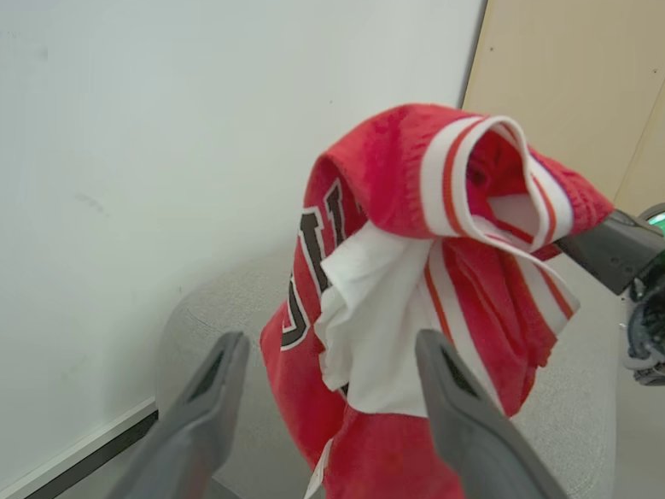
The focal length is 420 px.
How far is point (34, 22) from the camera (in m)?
0.41
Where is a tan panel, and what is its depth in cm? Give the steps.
Location: (628, 69)
Edge pixels: (485, 22), (658, 92)
Size in the image = sqrt((658 - 485)^2 + (92 - 22)^2) = 187 px
Physical size ≈ 53.6 cm
Depth = focal length * physical size / size in the image = 420 * 53.6 / 187 = 120.4 cm
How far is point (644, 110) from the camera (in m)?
1.10
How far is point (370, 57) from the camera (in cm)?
94.6
